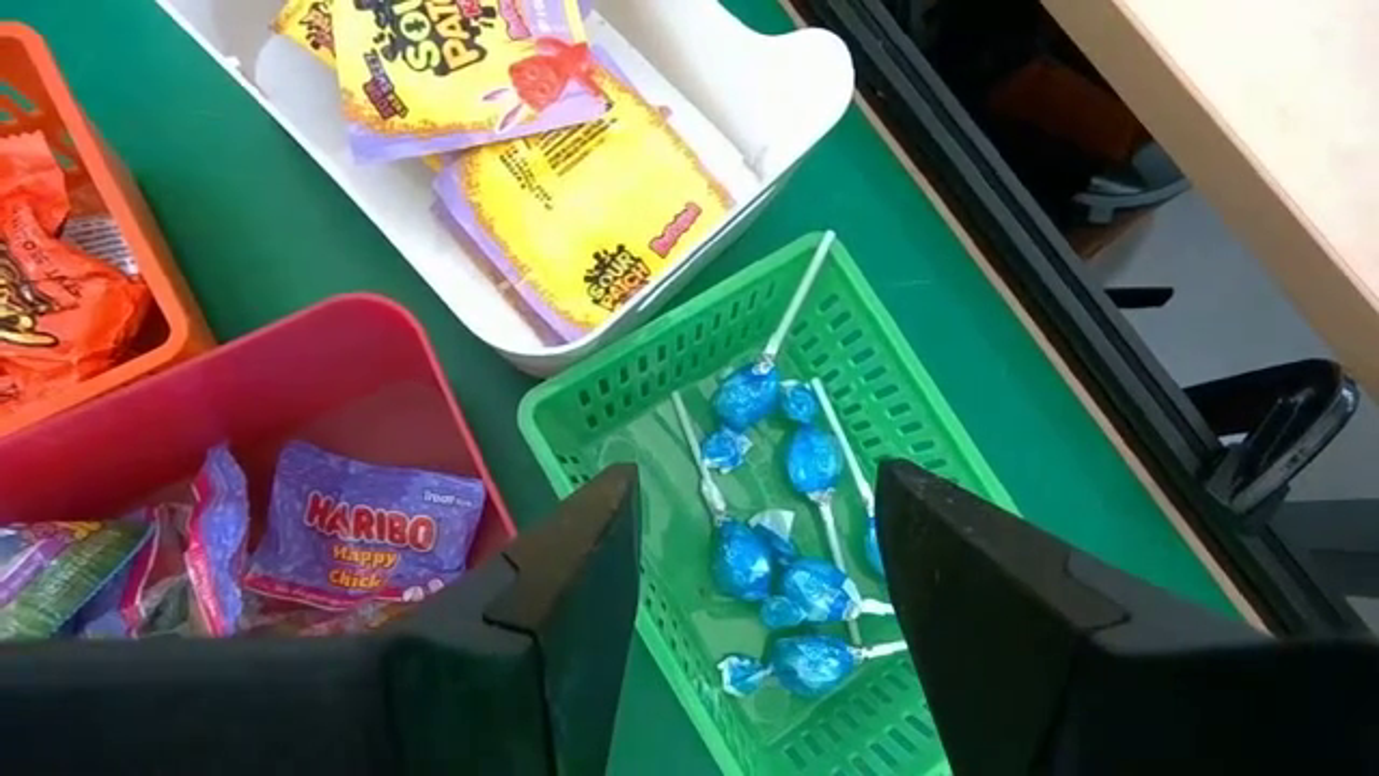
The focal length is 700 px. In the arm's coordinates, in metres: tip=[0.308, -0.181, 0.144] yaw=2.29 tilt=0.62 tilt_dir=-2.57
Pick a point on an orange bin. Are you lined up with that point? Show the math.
Orange bin: pixel (39, 108)
Going straight down, the gripper lands at: (674, 539)
Error right in the picture ≈ -0.201 m
Error up in the picture ≈ 0.126 m
Picture right, in the arm's axes = (cos(yaw), sin(yaw)) = (cos(2.29), sin(2.29)) = (-0.659, 0.752)
Picture up, in the arm's axes = (-sin(yaw), cos(yaw)) = (-0.752, -0.659)
Move = error right * picture right + error up * picture up = -0.201 * (-0.659, 0.752) + 0.126 * (-0.752, -0.659) = (0.038, -0.234) m
Target = tip + move = (0.308, -0.181) + (0.038, -0.234) = (0.346, -0.415) m
Length of the move = sqrt(0.038^2 + (-0.234)^2) = 0.237 m
Lined up (within 0.02 m)? 0.237 >= 0.02, so no
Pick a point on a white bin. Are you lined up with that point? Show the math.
White bin: pixel (768, 85)
Going straight down, the gripper lands at: (674, 539)
Error right in the picture ≈ 0.025 m
Error up in the picture ≈ 0.143 m
Picture right, in the arm's axes = (cos(yaw), sin(yaw)) = (cos(2.29), sin(2.29)) = (-0.659, 0.752)
Picture up, in the arm's axes = (-sin(yaw), cos(yaw)) = (-0.752, -0.659)
Move = error right * picture right + error up * picture up = 0.025 * (-0.659, 0.752) + 0.143 * (-0.752, -0.659) = (-0.124, -0.075) m
Target = tip + move = (0.308, -0.181) + (-0.124, -0.075) = (0.184, -0.256) m
Length of the move = sqrt((-0.124)^2 + (-0.075)^2) = 0.145 m
Lined up (within 0.02 m)? 0.145 >= 0.02, so no
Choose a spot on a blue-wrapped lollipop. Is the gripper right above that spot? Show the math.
Blue-wrapped lollipop: pixel (811, 664)
Going straight down, the gripper lands at: (674, 539)
Error right in the picture ≈ 0.044 m
Error up in the picture ≈ -0.040 m
Picture right, in the arm's axes = (cos(yaw), sin(yaw)) = (cos(2.29), sin(2.29)) = (-0.659, 0.752)
Picture up, in the arm's axes = (-sin(yaw), cos(yaw)) = (-0.752, -0.659)
Move = error right * picture right + error up * picture up = 0.044 * (-0.659, 0.752) + (-0.040) * (-0.752, -0.659) = (0.001, 0.059) m
Target = tip + move = (0.308, -0.181) + (0.001, 0.059) = (0.309, -0.122) m
Length of the move = sqrt(0.001^2 + 0.059^2) = 0.059 m
Lined up (within 0.02 m)? 0.059 >= 0.02, so no
